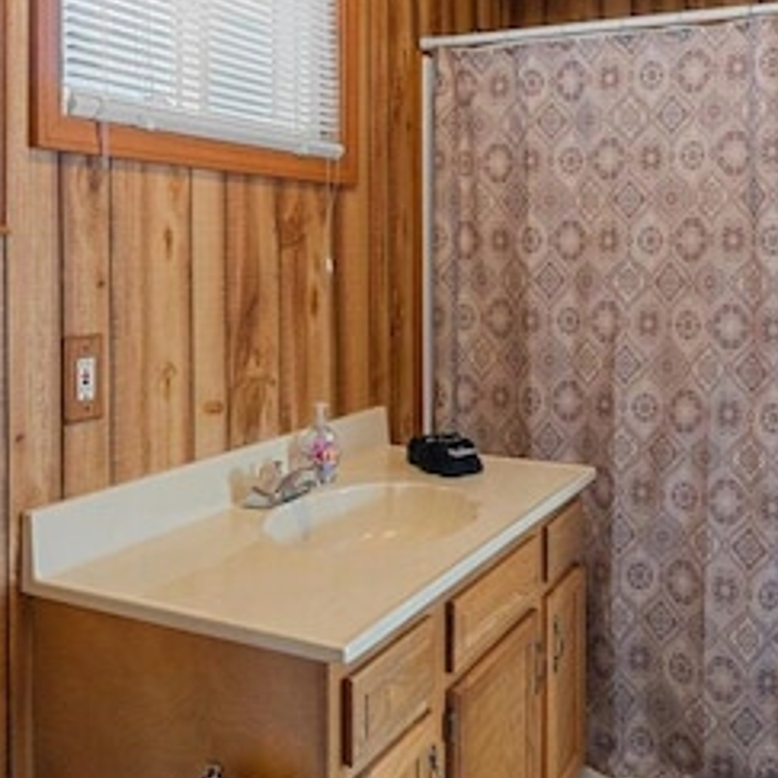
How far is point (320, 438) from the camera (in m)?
1.98
